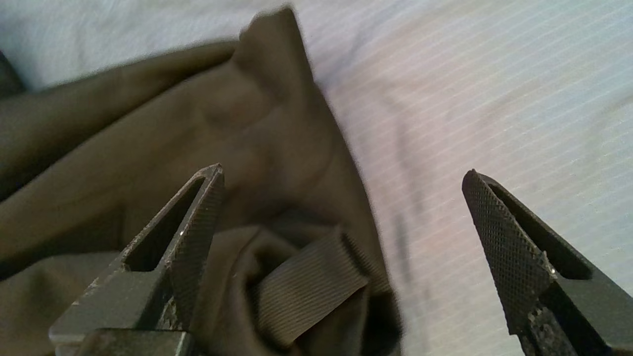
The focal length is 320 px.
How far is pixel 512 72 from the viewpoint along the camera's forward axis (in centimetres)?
22.1

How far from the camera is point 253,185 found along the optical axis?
207mm

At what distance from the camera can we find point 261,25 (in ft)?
0.651

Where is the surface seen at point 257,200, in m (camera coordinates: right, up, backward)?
(-0.040, -0.014, -0.208)

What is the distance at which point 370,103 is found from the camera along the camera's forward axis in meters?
0.238

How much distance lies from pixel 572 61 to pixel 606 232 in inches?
4.57

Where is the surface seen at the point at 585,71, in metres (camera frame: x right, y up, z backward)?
(0.179, 0.072, -0.211)

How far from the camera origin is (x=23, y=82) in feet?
0.904

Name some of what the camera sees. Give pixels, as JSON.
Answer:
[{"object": "ribbed cuff", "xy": [311, 282]}]

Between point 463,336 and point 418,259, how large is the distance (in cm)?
6.0

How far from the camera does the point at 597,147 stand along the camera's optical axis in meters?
0.209

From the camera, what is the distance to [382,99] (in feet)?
0.778

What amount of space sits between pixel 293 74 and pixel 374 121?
0.072 metres

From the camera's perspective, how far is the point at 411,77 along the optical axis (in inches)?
9.21

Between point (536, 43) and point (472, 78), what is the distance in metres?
0.047
